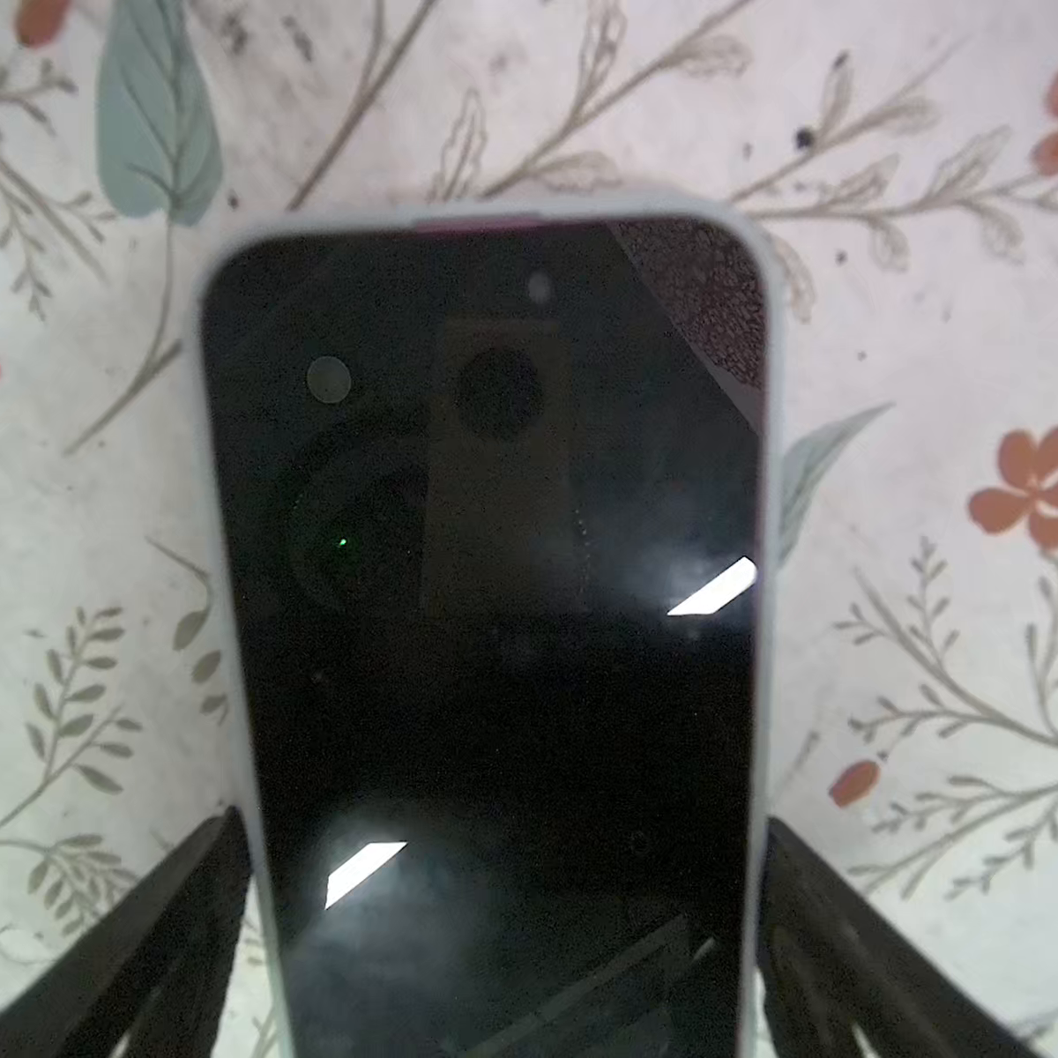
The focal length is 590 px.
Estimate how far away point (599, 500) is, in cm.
8.1
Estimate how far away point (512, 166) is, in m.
0.08
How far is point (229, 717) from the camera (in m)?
0.09
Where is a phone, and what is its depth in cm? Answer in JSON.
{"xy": [487, 406], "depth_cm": 7.9}
